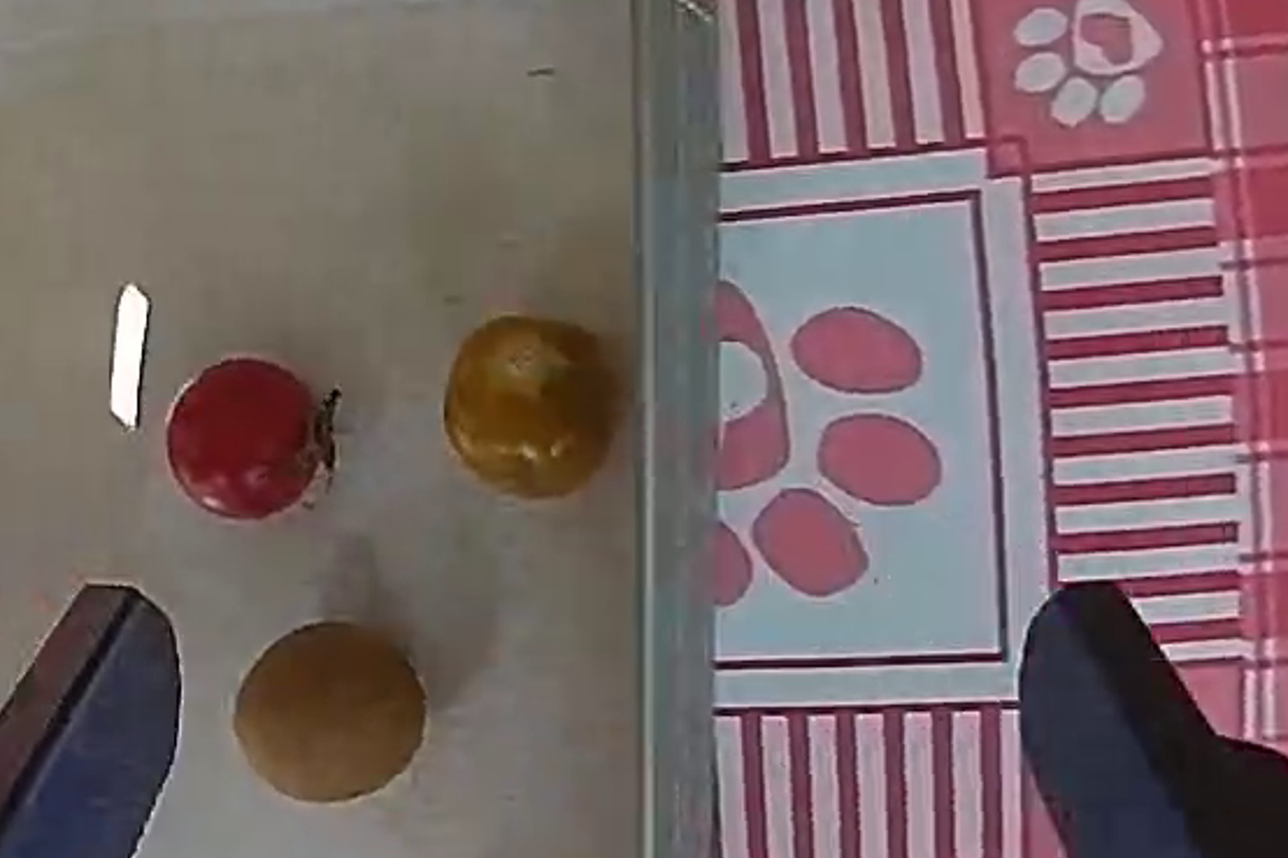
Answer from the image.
Q: Is the red tomato seen at (249, 442) wider than 4 cm across? Return a boolean.
A: False
Q: Must the red tomato seen at (249, 442) go left or right to be in the horizontal centre of the picture?
A: Right.
